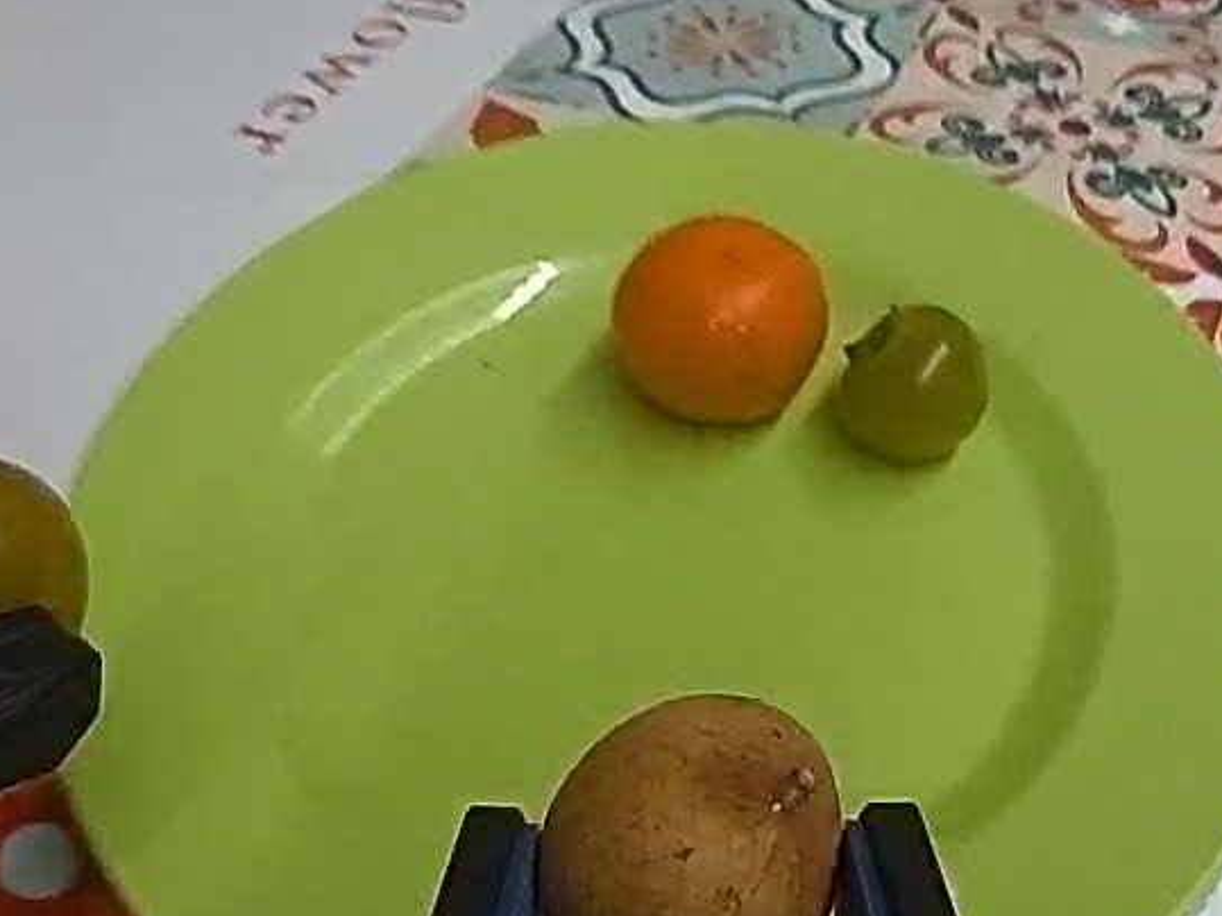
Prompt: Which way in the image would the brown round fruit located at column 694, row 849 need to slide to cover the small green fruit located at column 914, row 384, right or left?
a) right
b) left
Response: a)

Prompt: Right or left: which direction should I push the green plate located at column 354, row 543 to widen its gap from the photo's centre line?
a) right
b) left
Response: b)

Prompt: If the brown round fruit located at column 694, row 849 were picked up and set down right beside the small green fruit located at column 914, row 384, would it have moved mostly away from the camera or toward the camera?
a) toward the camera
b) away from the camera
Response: b)

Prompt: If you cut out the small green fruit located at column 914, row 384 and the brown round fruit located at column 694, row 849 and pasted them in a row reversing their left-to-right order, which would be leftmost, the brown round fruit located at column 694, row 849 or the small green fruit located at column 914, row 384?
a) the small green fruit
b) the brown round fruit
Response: a)

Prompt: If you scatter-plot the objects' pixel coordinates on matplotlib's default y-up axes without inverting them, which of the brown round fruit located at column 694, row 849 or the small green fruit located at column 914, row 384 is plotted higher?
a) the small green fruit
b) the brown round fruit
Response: b)

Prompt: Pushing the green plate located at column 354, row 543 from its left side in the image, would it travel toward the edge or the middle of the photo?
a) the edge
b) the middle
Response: b)

